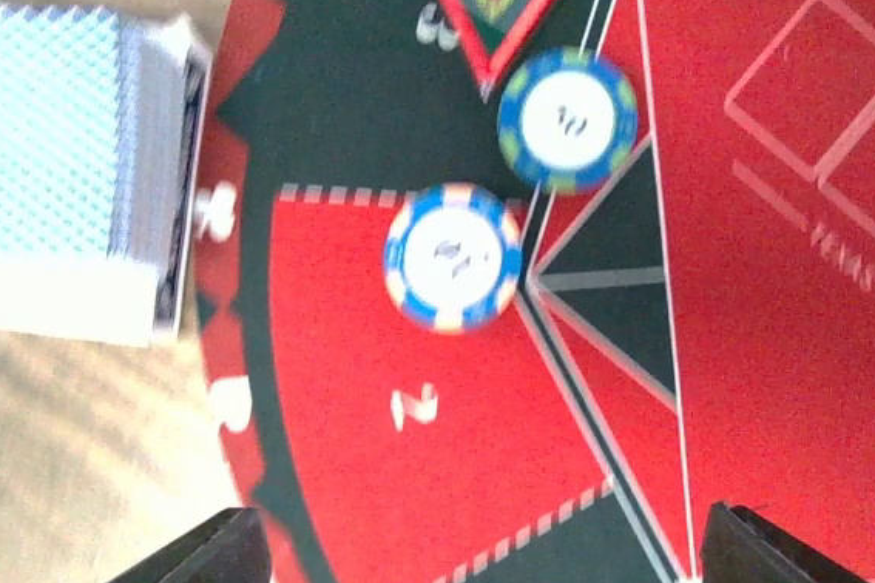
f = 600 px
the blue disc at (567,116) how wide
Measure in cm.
4.0
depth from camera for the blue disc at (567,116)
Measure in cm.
17.3
